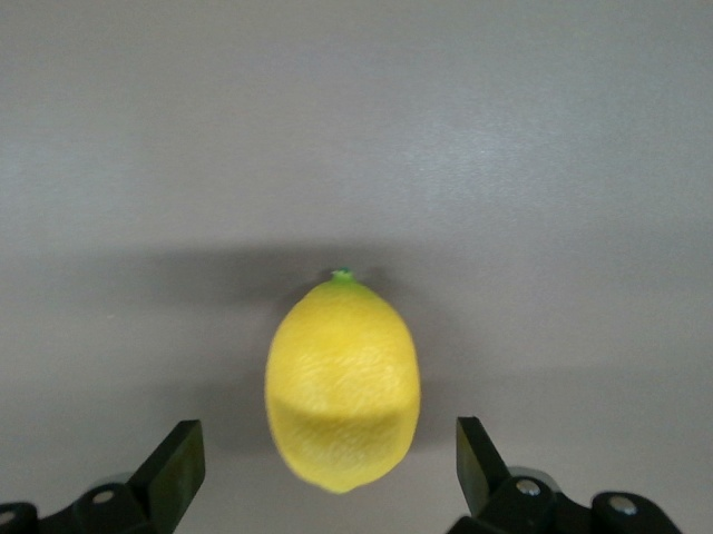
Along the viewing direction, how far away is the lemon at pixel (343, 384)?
15.9 centimeters
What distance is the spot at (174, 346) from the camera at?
21.0 centimeters
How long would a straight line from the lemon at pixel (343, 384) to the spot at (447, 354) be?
6.8 centimeters
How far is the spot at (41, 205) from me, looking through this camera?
20.0 centimeters
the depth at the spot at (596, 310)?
20.0 centimeters
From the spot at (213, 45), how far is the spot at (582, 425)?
24.7 centimeters
